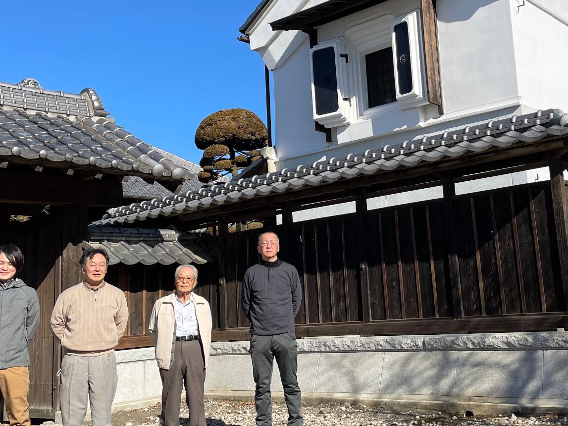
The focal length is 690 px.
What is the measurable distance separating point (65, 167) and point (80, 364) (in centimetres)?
222

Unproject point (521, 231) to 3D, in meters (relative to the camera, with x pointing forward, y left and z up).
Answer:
(7.58, -2.67, -0.21)

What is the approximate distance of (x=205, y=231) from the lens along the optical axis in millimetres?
11732

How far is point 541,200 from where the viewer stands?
741 centimetres

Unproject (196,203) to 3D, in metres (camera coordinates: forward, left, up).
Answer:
(10.73, 1.31, 0.16)

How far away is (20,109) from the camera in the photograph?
859 cm

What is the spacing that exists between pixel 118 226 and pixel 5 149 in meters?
4.72

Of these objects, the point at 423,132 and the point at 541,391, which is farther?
the point at 423,132

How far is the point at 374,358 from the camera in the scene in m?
8.87

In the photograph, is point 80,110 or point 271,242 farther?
point 80,110

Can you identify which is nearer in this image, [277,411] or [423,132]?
[277,411]

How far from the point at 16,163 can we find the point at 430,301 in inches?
193

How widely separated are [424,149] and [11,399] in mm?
4908

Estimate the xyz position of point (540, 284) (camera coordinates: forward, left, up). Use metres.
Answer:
(7.38, -2.80, -0.79)

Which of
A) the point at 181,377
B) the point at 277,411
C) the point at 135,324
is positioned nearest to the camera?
the point at 181,377

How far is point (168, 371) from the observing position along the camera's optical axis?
22.8 ft

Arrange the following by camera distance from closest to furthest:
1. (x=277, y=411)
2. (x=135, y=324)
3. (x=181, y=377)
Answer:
(x=181, y=377), (x=277, y=411), (x=135, y=324)

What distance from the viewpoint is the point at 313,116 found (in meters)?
14.8

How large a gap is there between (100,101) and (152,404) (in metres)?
4.60

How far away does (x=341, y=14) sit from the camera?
1385 centimetres

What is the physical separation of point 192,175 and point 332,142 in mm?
6894

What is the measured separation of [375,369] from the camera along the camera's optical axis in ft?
29.0

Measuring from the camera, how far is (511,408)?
7.32 metres
